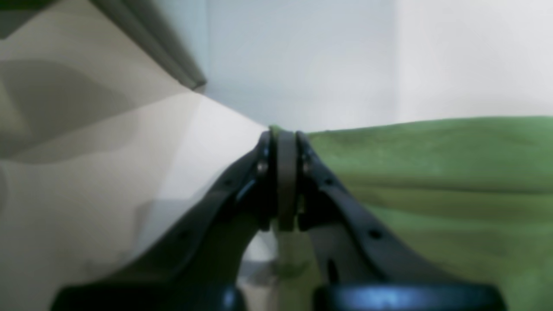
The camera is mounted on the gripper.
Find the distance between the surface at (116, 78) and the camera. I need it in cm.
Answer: Around 22.2cm.
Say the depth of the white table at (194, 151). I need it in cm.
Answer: Around 21.7cm.
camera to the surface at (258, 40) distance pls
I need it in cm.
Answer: Around 21.7cm.
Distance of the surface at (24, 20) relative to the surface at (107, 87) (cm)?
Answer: Around 11.7cm.
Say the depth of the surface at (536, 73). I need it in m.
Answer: Around 0.202m.
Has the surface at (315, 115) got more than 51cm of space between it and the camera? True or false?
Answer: False.
